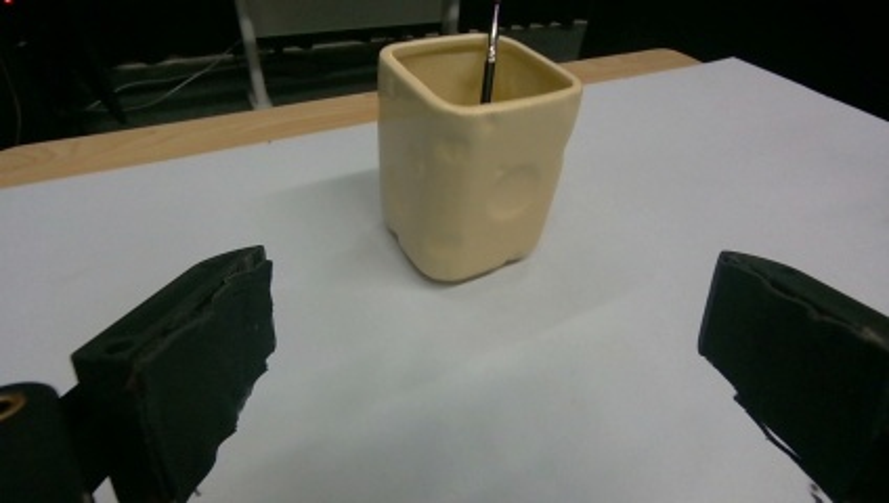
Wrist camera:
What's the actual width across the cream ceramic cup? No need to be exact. Around 10 cm across.
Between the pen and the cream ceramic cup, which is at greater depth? The pen, it's more distant.
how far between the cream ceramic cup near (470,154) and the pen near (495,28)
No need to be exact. My estimate is 10 cm.
